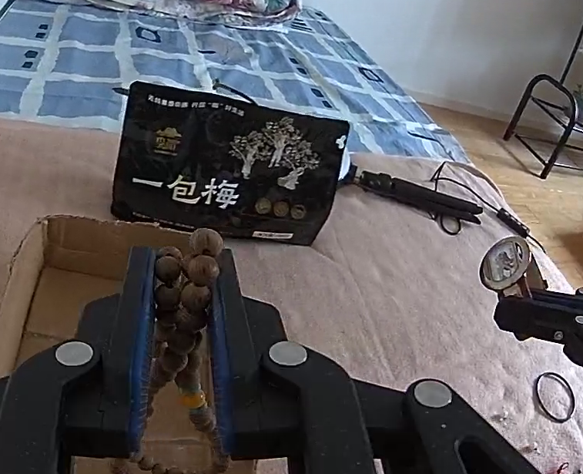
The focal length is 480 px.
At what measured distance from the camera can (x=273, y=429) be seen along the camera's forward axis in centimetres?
7.2

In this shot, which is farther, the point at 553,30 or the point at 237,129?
the point at 553,30

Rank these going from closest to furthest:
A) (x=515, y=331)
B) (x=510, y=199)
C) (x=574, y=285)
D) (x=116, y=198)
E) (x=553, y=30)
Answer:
(x=515, y=331) < (x=116, y=198) < (x=574, y=285) < (x=510, y=199) < (x=553, y=30)

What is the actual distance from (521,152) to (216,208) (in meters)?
2.024

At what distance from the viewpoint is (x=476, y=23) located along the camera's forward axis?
192.7cm

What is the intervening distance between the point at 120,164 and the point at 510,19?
7.144 feet

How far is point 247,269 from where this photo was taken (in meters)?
0.497

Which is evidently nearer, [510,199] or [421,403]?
[421,403]

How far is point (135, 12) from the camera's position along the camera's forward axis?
40.46 inches

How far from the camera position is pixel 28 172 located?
1.567 feet

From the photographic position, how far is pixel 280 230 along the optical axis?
526 mm

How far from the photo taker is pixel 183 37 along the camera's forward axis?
38.73 inches

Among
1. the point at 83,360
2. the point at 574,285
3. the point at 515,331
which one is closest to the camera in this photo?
the point at 83,360

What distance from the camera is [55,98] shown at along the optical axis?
0.632 m

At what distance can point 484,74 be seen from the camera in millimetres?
2131

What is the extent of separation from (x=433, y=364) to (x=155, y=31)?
2.970 feet

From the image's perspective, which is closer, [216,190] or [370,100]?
[216,190]

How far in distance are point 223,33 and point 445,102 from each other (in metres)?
1.445

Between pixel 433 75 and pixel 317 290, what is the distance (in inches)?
72.81

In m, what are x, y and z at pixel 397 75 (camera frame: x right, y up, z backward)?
(0.496, 0.688, -2.000)

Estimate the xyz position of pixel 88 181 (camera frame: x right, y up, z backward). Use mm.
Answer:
(-230, 60, -503)

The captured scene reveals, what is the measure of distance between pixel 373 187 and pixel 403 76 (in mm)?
1519

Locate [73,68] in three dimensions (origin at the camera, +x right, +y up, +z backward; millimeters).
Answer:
(-375, 288, -724)
